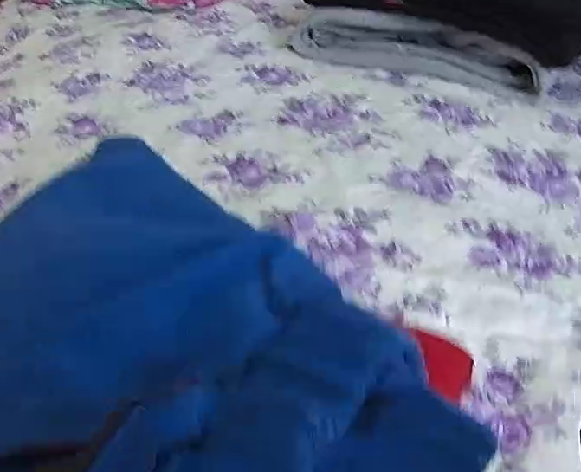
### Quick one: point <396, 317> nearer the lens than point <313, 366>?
No.

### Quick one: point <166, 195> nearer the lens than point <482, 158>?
Yes.

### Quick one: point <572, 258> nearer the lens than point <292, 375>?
No.

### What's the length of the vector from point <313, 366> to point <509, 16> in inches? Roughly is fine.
16 inches.

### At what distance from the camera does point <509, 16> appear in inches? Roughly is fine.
16 inches.

